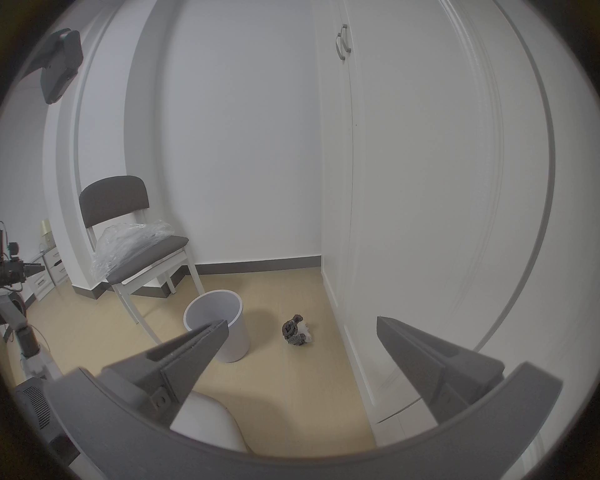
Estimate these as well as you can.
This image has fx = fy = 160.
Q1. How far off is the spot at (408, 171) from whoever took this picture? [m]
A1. ~0.209 meters.

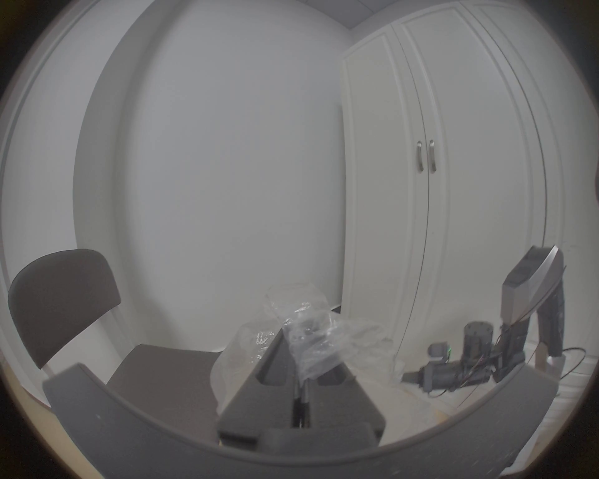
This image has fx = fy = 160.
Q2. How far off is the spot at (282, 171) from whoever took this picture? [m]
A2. ~0.800 meters.

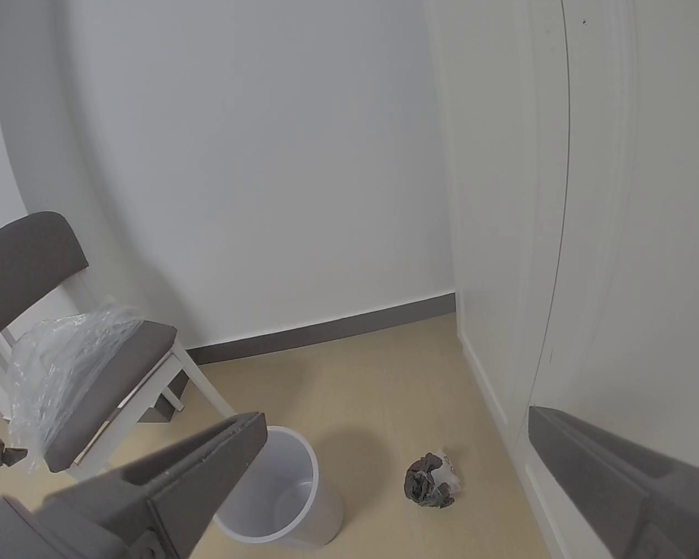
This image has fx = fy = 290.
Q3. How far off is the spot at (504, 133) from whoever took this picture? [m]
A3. ~0.291 meters.

